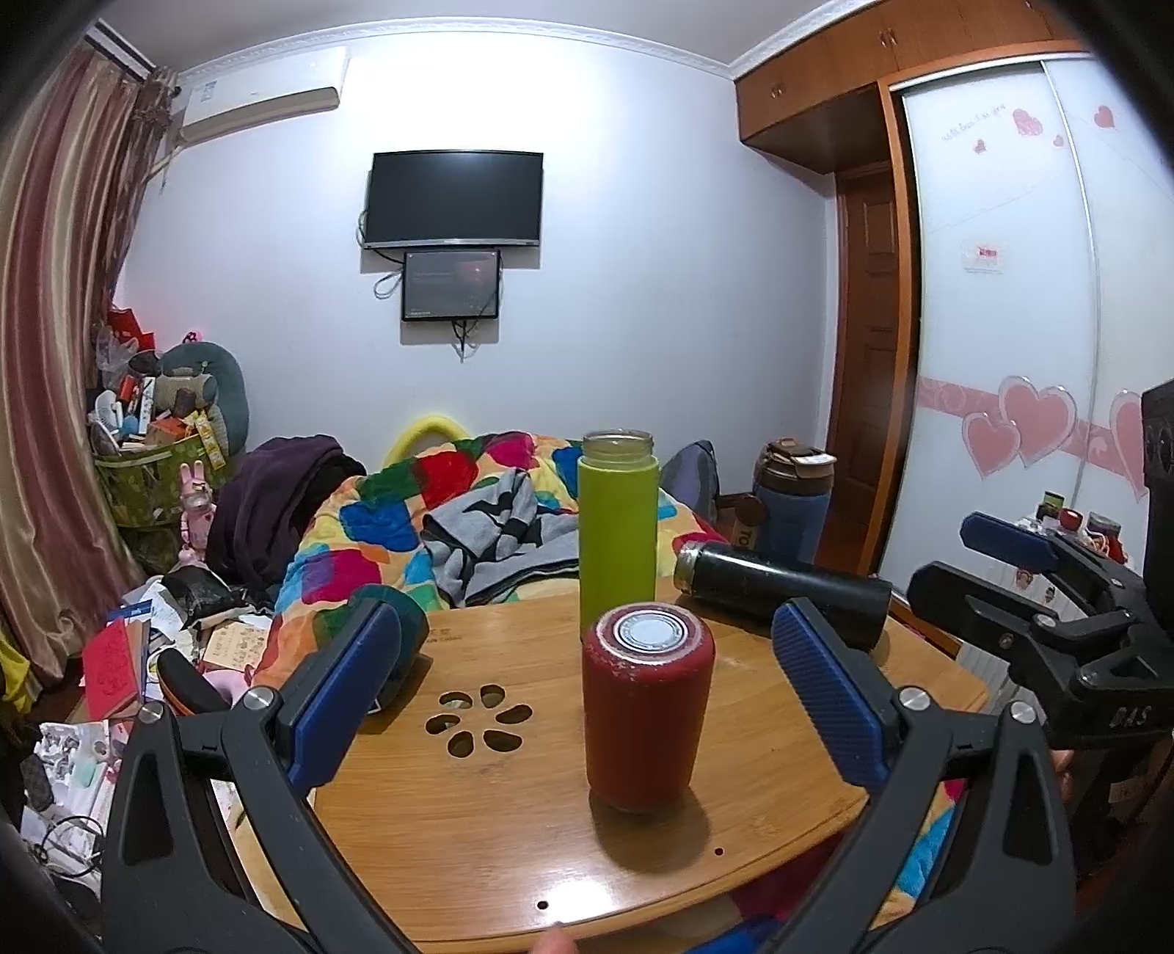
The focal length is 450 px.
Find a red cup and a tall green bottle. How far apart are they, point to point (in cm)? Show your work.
Red cup: pixel (646, 705), depth ≈ 17.0 cm
Tall green bottle: pixel (615, 533), depth ≈ 33.5 cm
Gap in the image plane ≈ 5.3 cm
Depth gap = 33.5 − 17.0 = 16.5 cm
Straight-line distance = √(gap in the image plane² + depth gap²) = √(5.3² + 16.5²) = 17.3 cm
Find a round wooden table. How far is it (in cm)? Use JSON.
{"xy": [770, 800], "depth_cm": 20.6}
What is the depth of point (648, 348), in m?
2.085
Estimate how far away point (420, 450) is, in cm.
189.4
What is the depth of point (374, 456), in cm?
184.0
